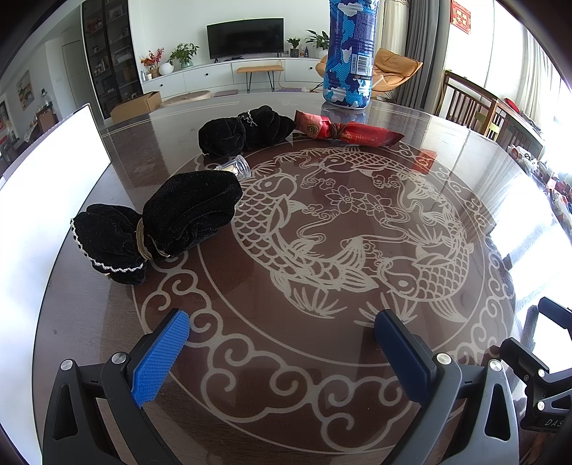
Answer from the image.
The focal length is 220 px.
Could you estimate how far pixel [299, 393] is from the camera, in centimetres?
9.2 centimetres
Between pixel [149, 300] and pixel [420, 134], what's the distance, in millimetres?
424 millimetres
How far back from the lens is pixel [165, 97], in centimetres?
201.8 centimetres
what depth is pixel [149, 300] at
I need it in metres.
0.121 metres
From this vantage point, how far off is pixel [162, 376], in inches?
2.8 inches
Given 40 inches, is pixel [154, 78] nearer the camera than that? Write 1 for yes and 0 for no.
0
